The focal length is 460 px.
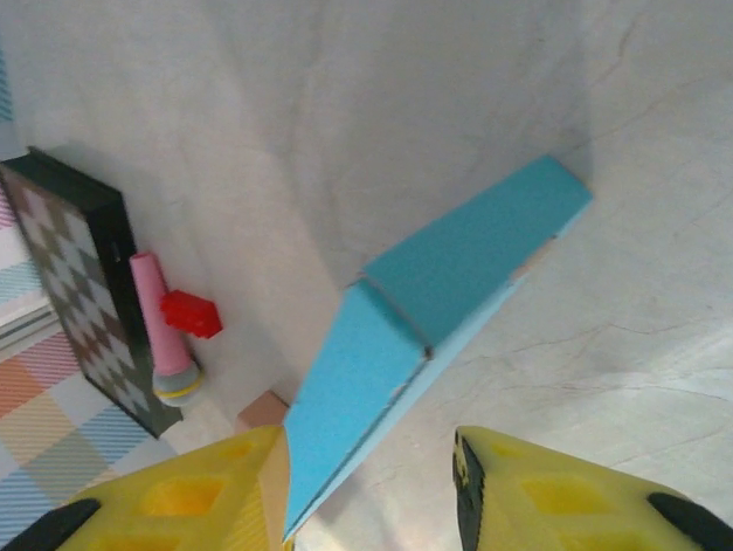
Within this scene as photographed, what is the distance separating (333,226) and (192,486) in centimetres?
23.5

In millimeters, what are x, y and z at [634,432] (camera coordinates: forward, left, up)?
(240, -140, -82)

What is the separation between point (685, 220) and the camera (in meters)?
0.182

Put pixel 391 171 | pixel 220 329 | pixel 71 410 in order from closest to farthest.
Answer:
pixel 391 171
pixel 220 329
pixel 71 410

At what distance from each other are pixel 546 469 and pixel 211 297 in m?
0.404

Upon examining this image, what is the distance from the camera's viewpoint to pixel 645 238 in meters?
0.193

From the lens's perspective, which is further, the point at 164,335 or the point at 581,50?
the point at 164,335

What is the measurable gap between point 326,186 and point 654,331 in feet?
0.627

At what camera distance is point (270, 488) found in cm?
7.9

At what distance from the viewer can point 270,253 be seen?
0.348m

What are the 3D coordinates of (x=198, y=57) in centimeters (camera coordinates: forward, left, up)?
(29.6, 11.0, 14.1)

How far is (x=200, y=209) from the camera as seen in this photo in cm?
37.7

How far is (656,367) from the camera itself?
21.7 centimetres

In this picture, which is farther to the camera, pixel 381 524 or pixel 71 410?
pixel 71 410

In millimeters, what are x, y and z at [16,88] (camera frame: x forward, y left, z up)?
(468, 361, 193)

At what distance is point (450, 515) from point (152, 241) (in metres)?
0.370

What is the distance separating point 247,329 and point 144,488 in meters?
0.365

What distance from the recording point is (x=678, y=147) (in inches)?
6.79

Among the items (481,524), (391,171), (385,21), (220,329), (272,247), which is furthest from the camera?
(220,329)

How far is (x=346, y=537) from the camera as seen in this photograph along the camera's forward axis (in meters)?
0.514

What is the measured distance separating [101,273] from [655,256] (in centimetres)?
46.9

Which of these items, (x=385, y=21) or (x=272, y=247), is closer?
(x=385, y=21)

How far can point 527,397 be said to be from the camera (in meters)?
0.270
